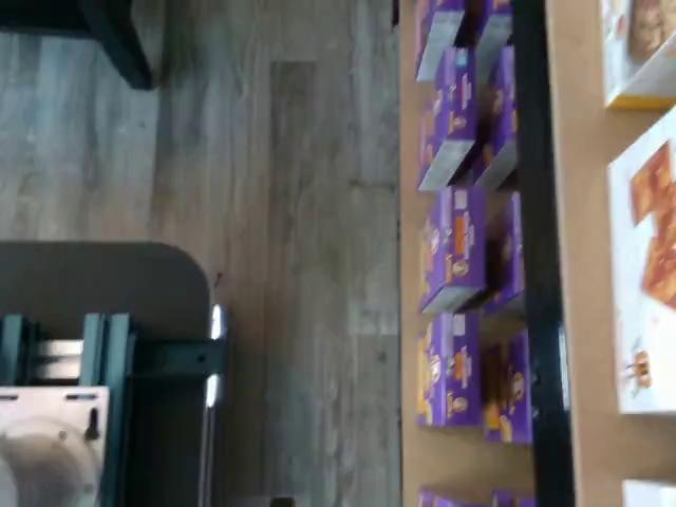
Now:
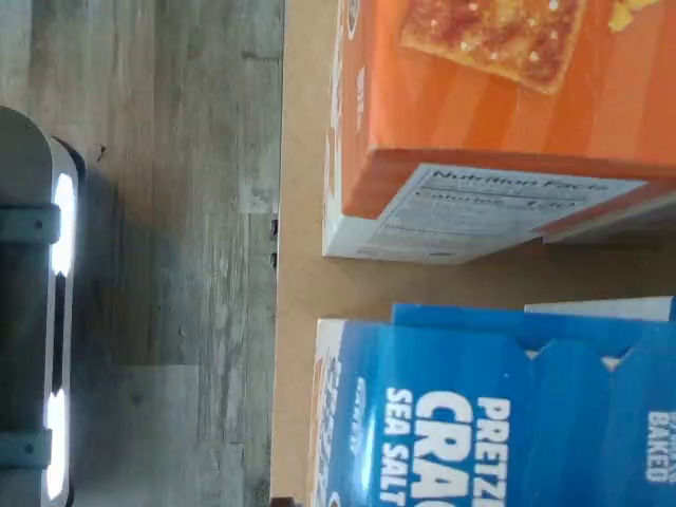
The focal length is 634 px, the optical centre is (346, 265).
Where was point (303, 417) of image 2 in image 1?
out of view
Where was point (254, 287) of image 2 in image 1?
[364, 412]
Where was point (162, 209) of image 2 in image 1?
[274, 333]
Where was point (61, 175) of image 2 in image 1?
[215, 309]
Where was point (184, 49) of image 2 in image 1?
[295, 180]
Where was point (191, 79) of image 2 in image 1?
[302, 208]
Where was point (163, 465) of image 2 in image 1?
out of view
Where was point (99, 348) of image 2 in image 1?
[211, 476]
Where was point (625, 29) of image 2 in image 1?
out of view
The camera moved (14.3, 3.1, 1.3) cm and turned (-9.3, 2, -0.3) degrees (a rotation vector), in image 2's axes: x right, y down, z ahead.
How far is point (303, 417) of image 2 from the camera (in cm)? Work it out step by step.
In image 1: out of view, so can't triangulate
Depth ≈ 32.3 cm
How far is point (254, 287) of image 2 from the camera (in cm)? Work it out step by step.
In image 1: (364, 412)
Lens distortion: small
Corrected for the turn = (364, 412) rotated by (9.3, -2, 0.3) degrees = (341, 307)
Parallax in x = 341 - 254 = 87 px
Pixels from centre = 341 - 346 = -5 px
Depth = (focal length * move right - pixels from centre * move ahead) / parallax = (634 * 14.3 - (-5) * 1.3) / 87 = (9066.2 - (-6.5)) / 87 = 9072.7 / 87 = 104.3 cm
